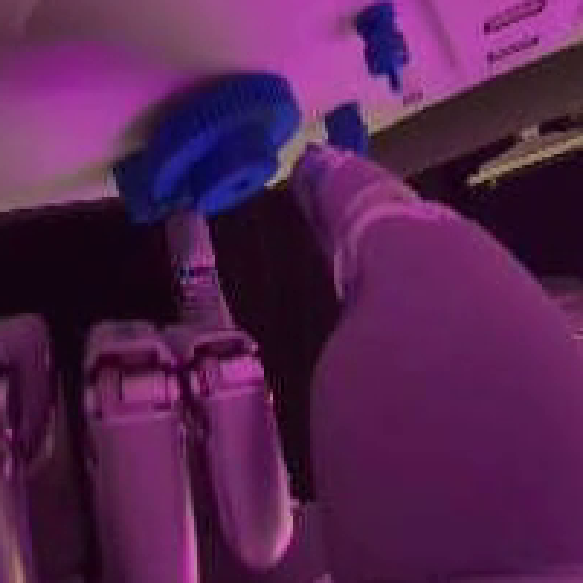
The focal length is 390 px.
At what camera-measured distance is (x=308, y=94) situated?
0.530 feet

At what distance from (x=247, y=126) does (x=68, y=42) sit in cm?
6.5

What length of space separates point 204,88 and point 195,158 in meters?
0.019

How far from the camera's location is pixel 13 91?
0.258 ft

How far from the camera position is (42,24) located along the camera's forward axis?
65mm

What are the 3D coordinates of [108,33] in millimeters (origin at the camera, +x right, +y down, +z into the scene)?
(-43, -48, 78)

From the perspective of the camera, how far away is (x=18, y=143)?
10.1 cm

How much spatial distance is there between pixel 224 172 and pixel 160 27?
48mm

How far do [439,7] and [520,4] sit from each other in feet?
0.119

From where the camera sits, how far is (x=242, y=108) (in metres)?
0.120

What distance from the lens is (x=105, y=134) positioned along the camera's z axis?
4.90 inches

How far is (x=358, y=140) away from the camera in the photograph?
0.607 ft

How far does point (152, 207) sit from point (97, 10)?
84 millimetres

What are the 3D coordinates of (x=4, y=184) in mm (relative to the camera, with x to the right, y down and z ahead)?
(-105, -31, 119)

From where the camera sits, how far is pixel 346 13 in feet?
0.353

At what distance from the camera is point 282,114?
5.23 inches

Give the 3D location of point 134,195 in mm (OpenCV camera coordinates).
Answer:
(-64, -31, 151)

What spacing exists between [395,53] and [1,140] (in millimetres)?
123
